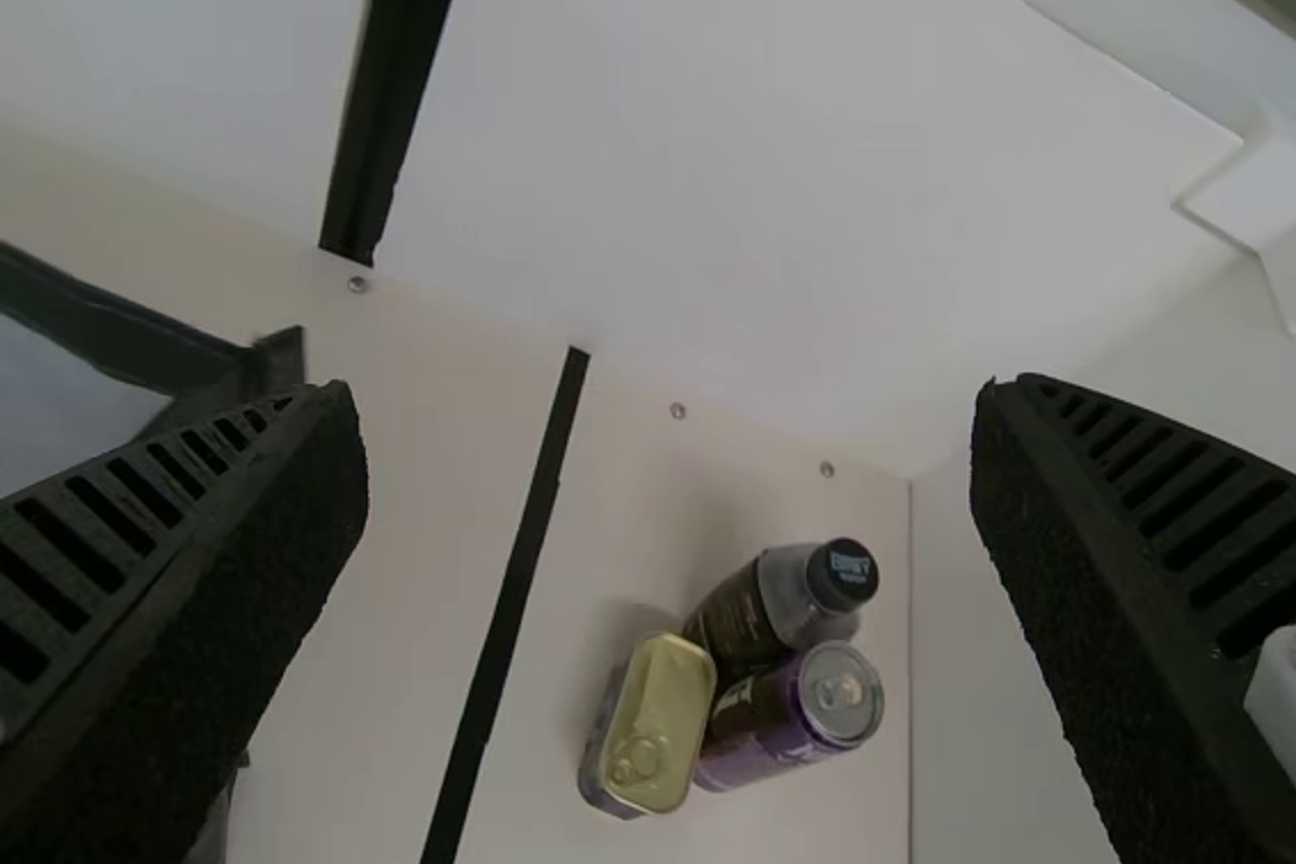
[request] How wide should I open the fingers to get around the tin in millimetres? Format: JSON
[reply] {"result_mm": 56}
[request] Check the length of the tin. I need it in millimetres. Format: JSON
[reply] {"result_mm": 102}
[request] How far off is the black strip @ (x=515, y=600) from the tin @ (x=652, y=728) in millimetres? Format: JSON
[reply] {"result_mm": 122}
